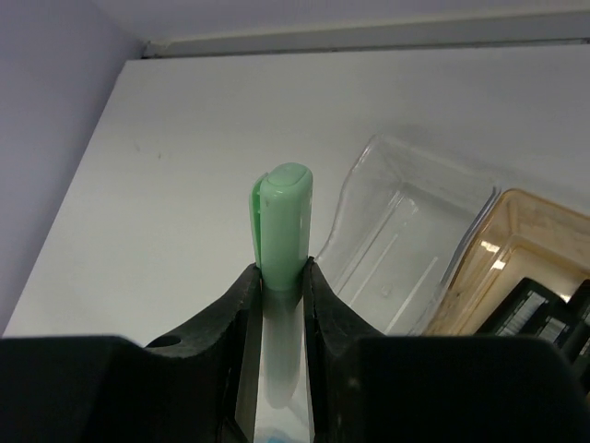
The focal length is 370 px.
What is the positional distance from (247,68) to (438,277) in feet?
0.987

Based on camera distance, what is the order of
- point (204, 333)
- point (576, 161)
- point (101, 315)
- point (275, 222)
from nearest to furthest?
1. point (204, 333)
2. point (275, 222)
3. point (576, 161)
4. point (101, 315)

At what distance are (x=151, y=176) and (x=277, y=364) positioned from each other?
0.344m

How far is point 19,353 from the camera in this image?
0.109ft

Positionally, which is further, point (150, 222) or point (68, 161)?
point (68, 161)

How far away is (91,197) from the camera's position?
0.486 meters

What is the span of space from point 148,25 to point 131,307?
380mm

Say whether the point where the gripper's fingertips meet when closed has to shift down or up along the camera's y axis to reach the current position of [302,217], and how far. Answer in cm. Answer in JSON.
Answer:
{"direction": "up", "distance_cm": 2.1}

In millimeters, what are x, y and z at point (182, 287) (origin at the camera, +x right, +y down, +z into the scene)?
(-111, 61, 353)

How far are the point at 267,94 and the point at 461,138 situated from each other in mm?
199

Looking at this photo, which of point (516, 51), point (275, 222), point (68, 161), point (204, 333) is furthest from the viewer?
point (68, 161)

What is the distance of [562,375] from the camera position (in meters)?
0.032

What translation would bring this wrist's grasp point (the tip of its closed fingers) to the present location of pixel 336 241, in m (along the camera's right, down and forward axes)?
(0.036, -0.006, 0.135)

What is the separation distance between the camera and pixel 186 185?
15.52 inches

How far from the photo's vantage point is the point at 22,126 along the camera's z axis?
19.06 inches

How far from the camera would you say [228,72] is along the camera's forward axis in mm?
416

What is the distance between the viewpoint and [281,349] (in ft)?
0.485

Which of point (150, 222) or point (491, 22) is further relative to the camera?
point (150, 222)

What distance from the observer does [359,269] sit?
26.8 centimetres

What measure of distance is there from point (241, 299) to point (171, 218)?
0.314 meters

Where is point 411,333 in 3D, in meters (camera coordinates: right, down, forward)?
(0.074, 0.071, 0.234)

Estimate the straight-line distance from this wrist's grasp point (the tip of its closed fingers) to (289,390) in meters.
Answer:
0.061

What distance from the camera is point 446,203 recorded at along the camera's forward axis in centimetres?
24.9

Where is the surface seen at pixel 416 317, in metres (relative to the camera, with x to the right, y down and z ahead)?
(0.078, 0.061, 0.238)

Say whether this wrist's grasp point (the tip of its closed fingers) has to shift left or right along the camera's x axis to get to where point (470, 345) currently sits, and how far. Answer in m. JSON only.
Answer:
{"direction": "right", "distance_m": 0.021}

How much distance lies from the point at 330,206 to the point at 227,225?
0.352ft
